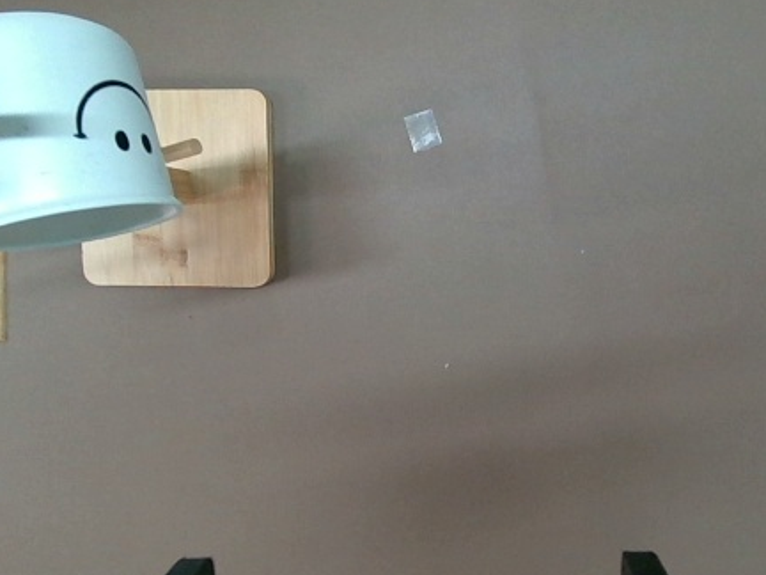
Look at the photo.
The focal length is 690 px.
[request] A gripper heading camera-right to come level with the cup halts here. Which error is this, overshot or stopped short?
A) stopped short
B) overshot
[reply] B
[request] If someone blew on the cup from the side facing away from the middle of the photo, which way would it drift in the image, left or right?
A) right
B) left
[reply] A
